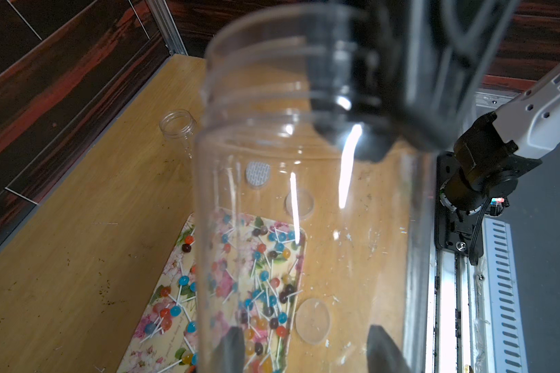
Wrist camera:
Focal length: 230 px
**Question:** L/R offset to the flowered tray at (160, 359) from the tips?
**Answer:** Left 49 millimeters.

